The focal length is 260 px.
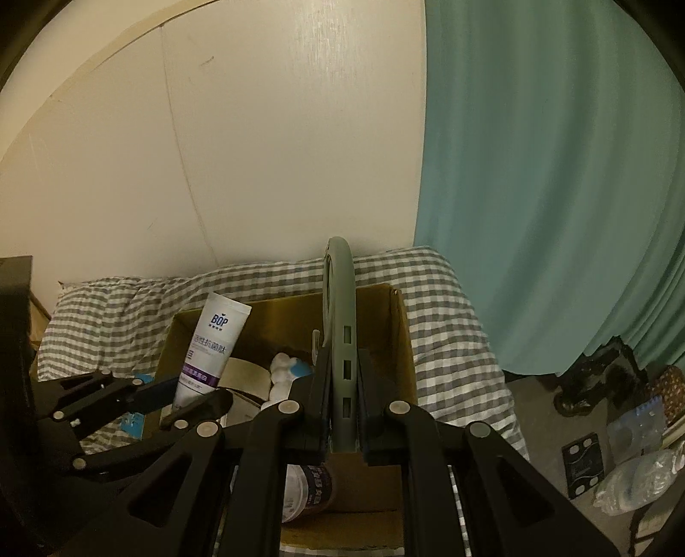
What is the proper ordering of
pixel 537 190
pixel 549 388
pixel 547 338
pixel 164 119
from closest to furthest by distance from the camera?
1. pixel 164 119
2. pixel 537 190
3. pixel 547 338
4. pixel 549 388

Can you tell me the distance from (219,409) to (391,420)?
0.11m

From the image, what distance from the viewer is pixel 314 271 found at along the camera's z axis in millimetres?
357

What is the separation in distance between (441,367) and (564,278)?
54.3 cm

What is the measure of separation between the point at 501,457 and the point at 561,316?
82.8 centimetres

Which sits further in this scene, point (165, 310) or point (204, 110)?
point (165, 310)

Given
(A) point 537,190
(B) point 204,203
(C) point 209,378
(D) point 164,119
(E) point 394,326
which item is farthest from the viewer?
(A) point 537,190

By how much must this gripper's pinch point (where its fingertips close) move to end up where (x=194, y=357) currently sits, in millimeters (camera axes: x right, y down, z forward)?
(-90, 5, 6)

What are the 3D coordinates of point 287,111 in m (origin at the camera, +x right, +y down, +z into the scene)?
(-0.066, -0.208, 0.259)

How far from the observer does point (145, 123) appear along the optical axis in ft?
0.76

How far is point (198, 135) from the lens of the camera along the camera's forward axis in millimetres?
262

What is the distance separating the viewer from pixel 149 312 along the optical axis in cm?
34.5

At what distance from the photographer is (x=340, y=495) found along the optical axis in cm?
19.2

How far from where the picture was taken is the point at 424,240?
1.342ft

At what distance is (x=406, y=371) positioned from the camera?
0.17 meters

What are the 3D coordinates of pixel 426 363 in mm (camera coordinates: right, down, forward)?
(91, 84, 273)

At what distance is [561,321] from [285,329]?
0.83 m

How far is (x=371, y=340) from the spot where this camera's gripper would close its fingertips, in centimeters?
12.8

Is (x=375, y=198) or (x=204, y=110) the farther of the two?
(x=375, y=198)

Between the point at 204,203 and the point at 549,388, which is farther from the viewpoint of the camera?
the point at 549,388

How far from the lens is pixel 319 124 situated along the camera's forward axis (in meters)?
0.27

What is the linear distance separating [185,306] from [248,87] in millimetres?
306

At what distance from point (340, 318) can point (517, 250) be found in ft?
1.84

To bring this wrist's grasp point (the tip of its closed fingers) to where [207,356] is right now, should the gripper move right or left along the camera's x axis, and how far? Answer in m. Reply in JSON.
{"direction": "left", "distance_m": 0.081}

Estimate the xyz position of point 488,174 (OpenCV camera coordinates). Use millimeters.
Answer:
(240, -186, 362)

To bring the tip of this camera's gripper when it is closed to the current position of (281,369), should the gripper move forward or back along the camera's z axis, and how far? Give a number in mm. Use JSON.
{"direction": "forward", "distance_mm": 108}

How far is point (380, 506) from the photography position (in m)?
0.18
